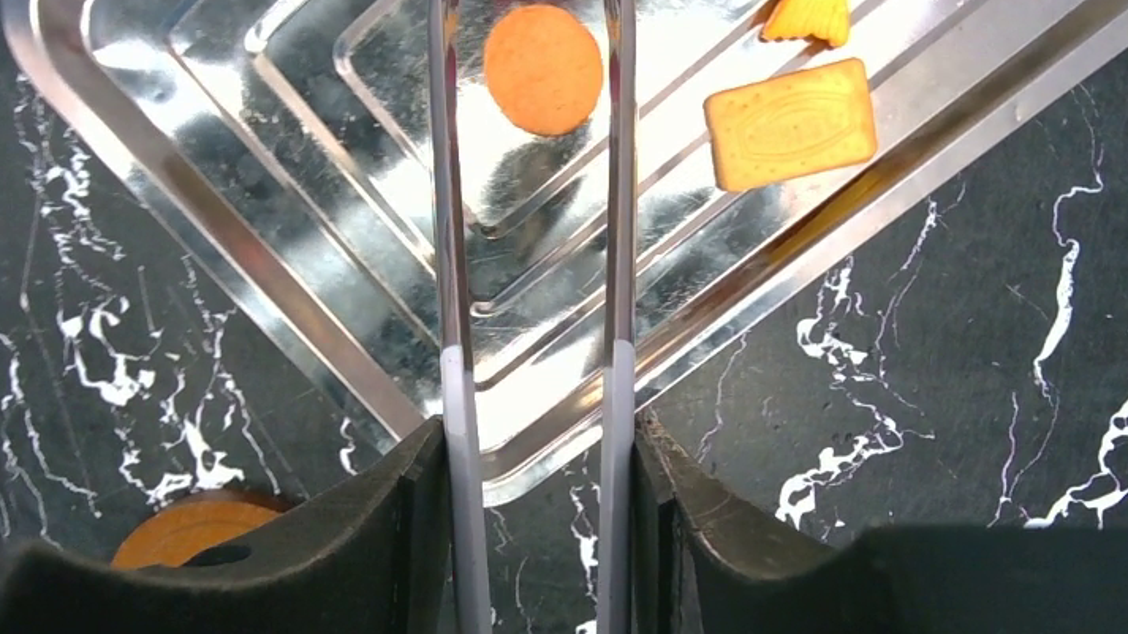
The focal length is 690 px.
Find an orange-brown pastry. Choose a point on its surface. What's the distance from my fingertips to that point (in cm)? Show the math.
Where the fingertips would meet: pixel (541, 431), depth ≈ 14.9 cm
Orange-brown pastry: pixel (540, 49), depth ≈ 23.4 cm
Ahead = object depth − fingertip depth = 23.4 − 14.9 = 8.5 cm
Right of the fingertips ≈ -0.5 cm
Down from the fingertips ≈ -12.1 cm
Straight-line distance = √(ahead² + right² + down²) = √(8.5² + (-0.5)² + (-12.1)²) = 14.8 cm
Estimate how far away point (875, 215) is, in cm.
24.8
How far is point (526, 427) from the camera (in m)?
0.281
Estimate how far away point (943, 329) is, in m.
0.271
